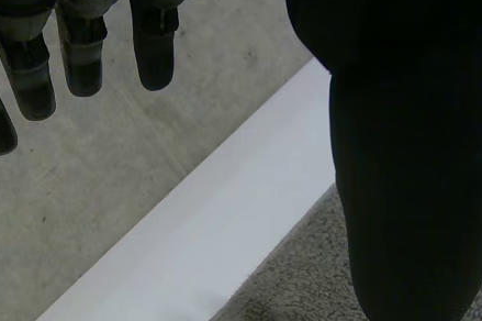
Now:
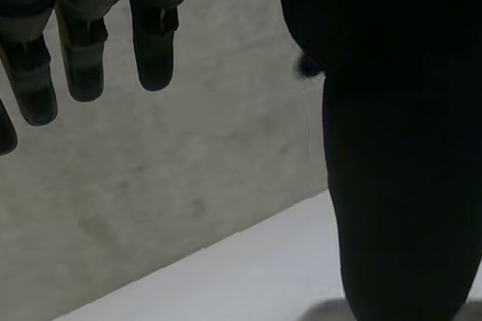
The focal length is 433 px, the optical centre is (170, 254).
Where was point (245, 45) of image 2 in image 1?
out of view
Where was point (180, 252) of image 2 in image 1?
[247, 111]
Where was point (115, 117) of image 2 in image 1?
out of view
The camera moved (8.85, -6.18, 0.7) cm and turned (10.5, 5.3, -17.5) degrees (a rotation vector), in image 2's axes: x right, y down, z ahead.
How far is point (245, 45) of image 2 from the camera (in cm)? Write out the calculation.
Same point in image 1: out of view, so can't triangulate
Estimated depth ~ 75.2 cm
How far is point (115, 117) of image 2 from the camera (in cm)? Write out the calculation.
Same point in image 1: out of view, so can't triangulate
Estimated depth ~ 67.6 cm
